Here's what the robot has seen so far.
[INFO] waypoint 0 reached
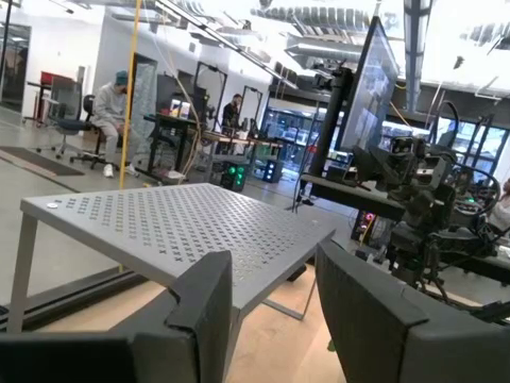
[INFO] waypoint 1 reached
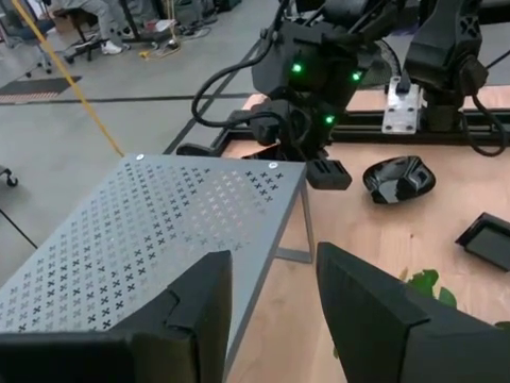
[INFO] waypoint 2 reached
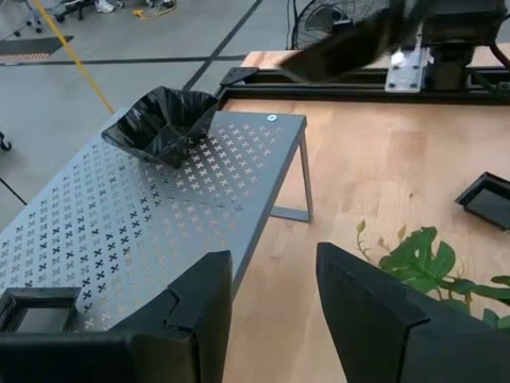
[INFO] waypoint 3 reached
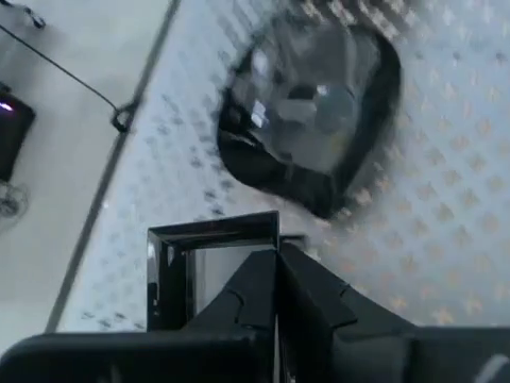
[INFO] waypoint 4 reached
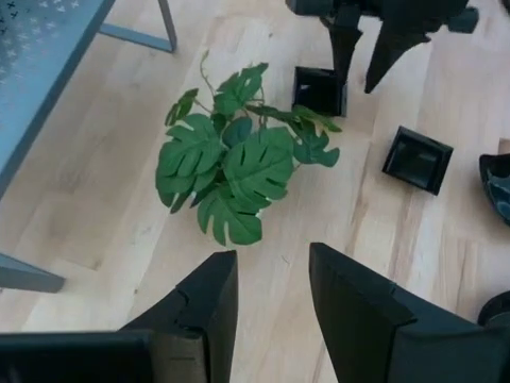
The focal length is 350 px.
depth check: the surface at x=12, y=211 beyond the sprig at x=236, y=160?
Yes
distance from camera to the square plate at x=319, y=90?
Depth: 0.41 meters.
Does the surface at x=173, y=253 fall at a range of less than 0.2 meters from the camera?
No
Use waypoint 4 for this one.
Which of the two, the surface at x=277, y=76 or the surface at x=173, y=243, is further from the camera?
The surface at x=277, y=76, it's more distant.
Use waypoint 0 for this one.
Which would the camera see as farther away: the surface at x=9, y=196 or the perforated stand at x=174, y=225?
The surface at x=9, y=196.
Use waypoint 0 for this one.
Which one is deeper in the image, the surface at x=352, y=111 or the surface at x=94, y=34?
The surface at x=94, y=34, it's more distant.
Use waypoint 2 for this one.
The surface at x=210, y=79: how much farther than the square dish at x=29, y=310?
Something like 2.23 meters.
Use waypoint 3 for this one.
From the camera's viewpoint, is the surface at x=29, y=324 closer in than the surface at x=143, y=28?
Yes
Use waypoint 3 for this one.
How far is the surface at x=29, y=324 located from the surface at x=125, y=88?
Roughly 1.20 meters in a straight line.
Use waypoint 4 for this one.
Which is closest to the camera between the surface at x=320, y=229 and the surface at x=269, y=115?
Pretty sure it's the surface at x=269, y=115.
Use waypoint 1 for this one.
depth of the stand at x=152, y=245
Around 0.29 meters.
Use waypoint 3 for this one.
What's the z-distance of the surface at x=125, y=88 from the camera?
That's 1.69 meters.
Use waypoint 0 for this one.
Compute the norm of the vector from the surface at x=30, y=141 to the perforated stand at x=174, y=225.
Estimated: 5.61 meters.
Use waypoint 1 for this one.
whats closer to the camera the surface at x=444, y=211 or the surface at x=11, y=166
The surface at x=444, y=211 is closer to the camera.
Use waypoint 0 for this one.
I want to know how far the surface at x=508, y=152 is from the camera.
Depth: 4.26 meters.
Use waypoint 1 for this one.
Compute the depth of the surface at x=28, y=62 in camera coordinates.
Estimated at 4.67 meters.
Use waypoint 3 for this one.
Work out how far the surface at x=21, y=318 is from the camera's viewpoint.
Roughly 1.53 meters.
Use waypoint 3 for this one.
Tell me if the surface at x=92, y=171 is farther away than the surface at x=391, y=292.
Yes
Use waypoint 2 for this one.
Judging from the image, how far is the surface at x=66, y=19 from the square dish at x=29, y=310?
Just about 5.19 meters.
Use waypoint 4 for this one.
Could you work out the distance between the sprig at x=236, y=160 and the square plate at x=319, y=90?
Approximately 0.21 meters.
